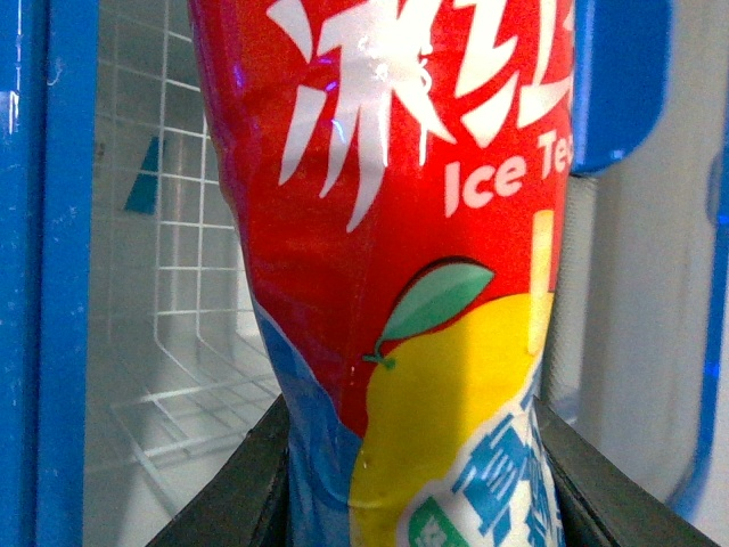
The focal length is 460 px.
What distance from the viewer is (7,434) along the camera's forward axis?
0.386 ft

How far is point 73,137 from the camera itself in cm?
12.4

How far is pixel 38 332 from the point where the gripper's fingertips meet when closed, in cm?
9.9

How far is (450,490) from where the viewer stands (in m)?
0.06

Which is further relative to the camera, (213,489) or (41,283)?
(41,283)

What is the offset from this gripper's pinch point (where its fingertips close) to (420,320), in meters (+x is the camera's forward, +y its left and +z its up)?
(-0.039, 0.000, 0.017)

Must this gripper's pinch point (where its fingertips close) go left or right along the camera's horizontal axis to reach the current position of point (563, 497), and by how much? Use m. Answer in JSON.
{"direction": "right", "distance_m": 0.023}

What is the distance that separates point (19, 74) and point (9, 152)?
20mm

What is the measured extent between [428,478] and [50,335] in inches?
4.44

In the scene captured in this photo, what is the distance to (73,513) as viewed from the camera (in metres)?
0.13

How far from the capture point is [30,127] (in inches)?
4.66

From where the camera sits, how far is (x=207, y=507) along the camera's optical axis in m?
0.06

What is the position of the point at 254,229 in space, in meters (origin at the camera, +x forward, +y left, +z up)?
(0.065, 0.016, 0.007)

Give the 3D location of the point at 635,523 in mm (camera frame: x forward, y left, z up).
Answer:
(61, -37, -33)

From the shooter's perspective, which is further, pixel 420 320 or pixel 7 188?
pixel 7 188

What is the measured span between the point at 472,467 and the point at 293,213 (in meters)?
0.04

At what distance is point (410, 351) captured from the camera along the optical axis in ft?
0.20

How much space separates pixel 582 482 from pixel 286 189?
61 mm

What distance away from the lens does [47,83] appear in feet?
0.39

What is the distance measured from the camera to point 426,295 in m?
0.06

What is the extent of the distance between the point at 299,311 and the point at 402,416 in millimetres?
20

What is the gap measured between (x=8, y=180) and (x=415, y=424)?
0.12 meters

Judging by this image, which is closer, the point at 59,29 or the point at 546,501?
the point at 546,501

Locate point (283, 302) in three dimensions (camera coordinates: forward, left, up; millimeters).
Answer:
(64, 12, -3)
